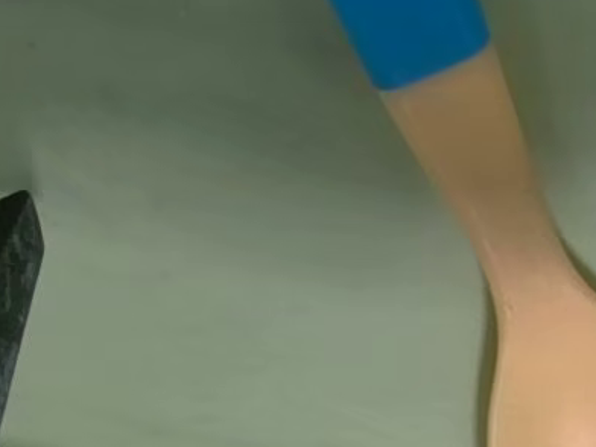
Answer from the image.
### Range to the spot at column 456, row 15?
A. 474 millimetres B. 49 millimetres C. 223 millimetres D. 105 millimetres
D.

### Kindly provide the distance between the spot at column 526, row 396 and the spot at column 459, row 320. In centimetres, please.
1.5 centimetres

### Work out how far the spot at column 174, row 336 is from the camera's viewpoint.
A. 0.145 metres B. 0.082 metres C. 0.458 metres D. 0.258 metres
A.

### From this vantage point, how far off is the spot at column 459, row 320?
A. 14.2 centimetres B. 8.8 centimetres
A.

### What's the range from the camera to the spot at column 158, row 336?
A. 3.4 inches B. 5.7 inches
B.

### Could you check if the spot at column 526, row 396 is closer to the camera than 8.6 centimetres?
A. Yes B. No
B.

